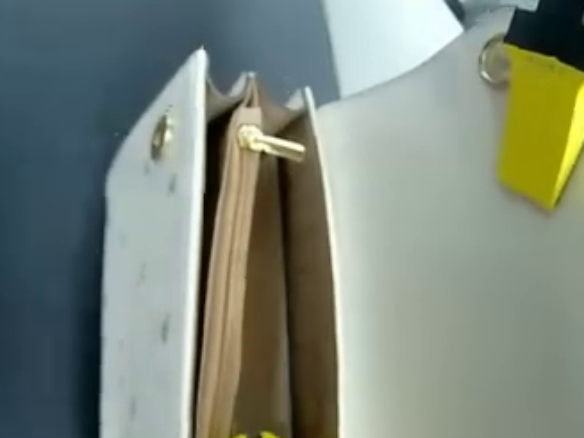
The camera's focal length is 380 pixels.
The scene depth at point (33,134) is 18.1 cm.
The vector from point (397,167) to point (229,33) has a length of 27.3 cm.
Point (397,167) sits 14.1 cm from the camera.
